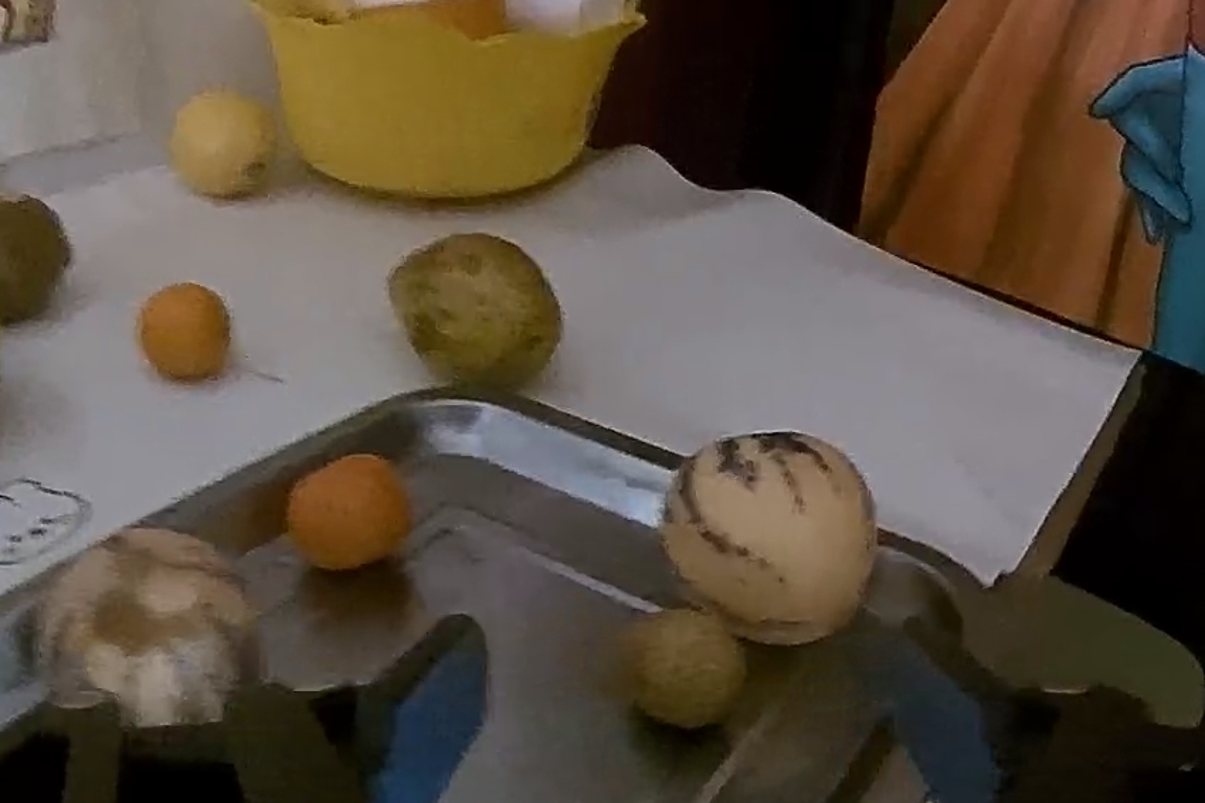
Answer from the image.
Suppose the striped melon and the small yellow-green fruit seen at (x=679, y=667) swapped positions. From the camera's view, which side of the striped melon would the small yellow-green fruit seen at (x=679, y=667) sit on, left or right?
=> Left
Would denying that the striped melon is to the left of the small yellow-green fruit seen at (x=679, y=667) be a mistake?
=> Yes
